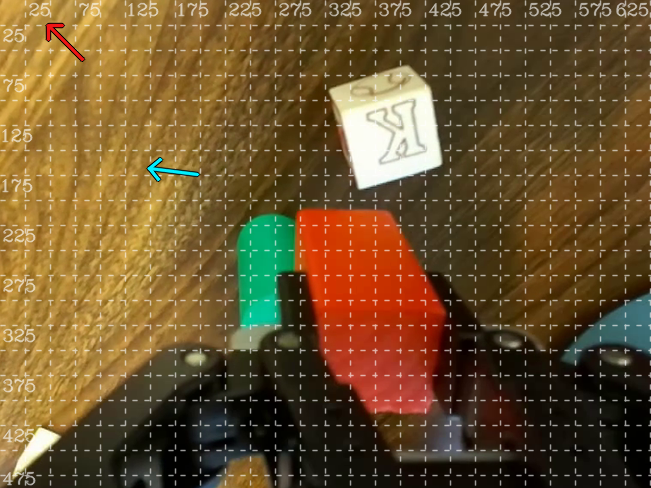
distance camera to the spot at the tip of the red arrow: 0.21 meters
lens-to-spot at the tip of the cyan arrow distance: 0.24 meters
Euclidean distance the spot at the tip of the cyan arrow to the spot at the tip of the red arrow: 0.06 meters
